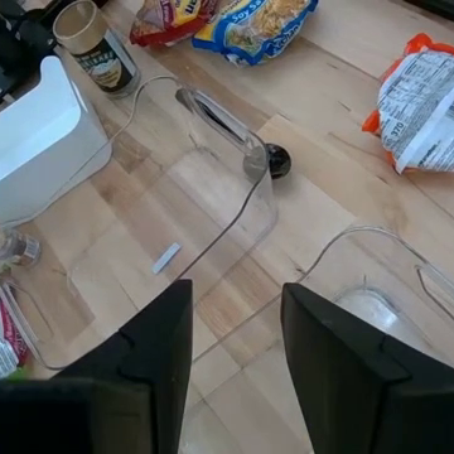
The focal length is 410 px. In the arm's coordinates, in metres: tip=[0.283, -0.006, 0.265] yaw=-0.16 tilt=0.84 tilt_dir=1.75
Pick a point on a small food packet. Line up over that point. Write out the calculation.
Small food packet: pixel (448, 98)
Spot straight below the gripper: (328, 376)
Error right in the picture ≈ 0.134 m
Error up in the picture ≈ 0.224 m
Picture right, in the arm's axes = (cos(yaw), sin(yaw)) = (cos(-0.16), sin(-0.16)) = (0.987, -0.159)
Picture up, in the arm's axes = (-sin(yaw), cos(yaw)) = (0.159, 0.987)
Move = error right × picture right + error up × picture up = 0.134 × (0.987, -0.159) + 0.224 × (0.159, 0.987) = (0.168, 0.200) m
Target = tip + move = (0.283, -0.006) + (0.168, 0.200) = (0.451, 0.194) m
Length of the move = √(0.168² + 0.200²) = 0.261 m
Lined up before moving (within 0.02 m)? 0.261 ≥ 0.02, so no
